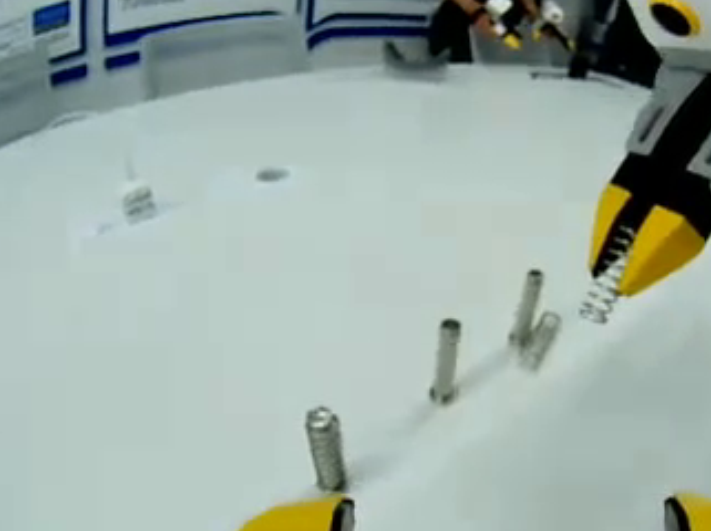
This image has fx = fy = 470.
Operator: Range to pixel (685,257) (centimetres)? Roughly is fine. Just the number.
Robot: 18
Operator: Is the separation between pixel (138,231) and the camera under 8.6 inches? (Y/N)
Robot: N
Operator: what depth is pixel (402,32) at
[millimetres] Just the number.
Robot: 2475
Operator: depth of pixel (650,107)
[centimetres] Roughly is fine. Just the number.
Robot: 21
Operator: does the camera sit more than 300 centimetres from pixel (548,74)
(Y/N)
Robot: N
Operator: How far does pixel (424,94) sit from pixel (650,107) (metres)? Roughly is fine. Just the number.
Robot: 0.80
